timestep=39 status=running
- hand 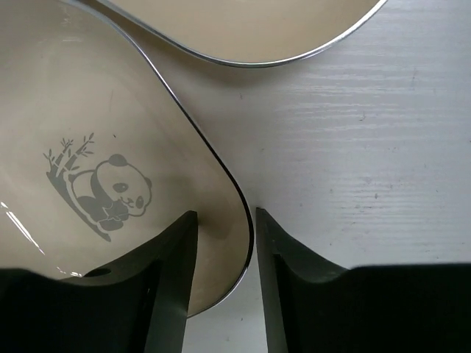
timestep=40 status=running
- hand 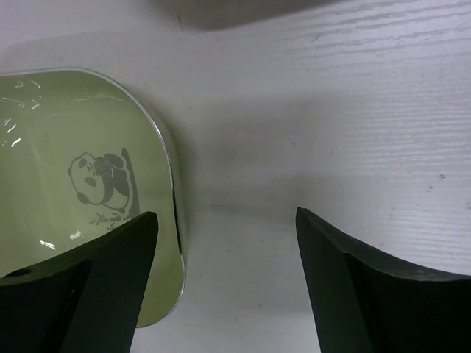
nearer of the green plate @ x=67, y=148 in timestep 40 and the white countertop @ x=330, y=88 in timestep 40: white countertop
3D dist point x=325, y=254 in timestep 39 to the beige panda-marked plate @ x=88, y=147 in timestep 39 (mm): 137
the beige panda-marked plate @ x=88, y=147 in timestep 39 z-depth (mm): 146
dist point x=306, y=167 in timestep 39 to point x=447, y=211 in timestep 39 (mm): 75
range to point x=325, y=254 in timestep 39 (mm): 160
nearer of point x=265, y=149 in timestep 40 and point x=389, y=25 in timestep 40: point x=389, y=25 in timestep 40
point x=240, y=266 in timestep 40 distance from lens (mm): 176
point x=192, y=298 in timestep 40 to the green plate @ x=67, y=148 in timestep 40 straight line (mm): 128
